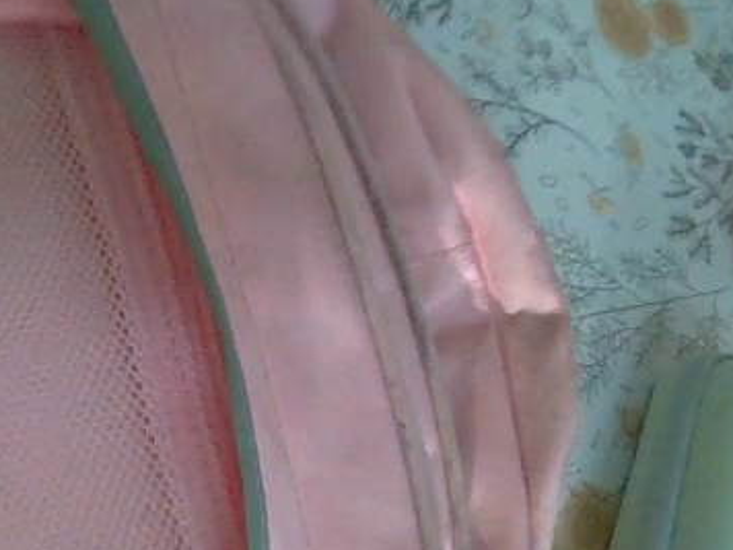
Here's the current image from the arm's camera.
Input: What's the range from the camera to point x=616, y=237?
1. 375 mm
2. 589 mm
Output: 1. 375 mm
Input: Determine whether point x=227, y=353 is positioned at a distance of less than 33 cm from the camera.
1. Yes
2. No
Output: 1. Yes
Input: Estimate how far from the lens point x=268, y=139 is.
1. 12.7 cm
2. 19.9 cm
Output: 2. 19.9 cm
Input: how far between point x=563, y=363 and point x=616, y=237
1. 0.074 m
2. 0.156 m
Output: 2. 0.156 m
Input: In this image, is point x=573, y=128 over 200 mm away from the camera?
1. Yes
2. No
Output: 1. Yes
